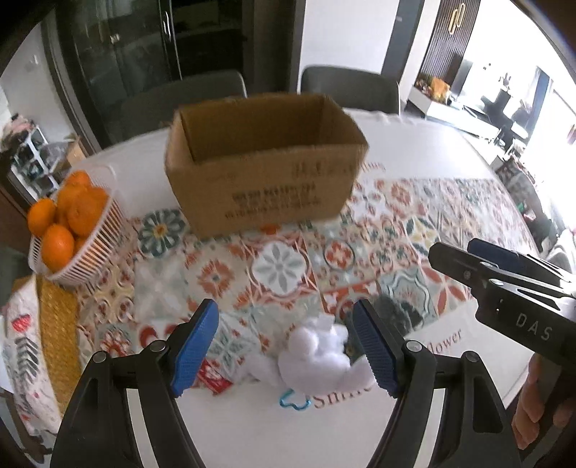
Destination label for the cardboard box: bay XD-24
What's farther from the viewpoint: the point at column 216, row 376 or the point at column 393, row 281?
point at column 393, row 281
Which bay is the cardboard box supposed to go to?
The cardboard box should go to bay XD-24.
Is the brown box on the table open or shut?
Open
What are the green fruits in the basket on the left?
They're orange, not green; they look like oranges.
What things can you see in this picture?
There is a cardboard box, a basket of orange fruit, a floral tablecloth, a white bulbous object, a dark lumpy object, some chairs and black gripper parts.
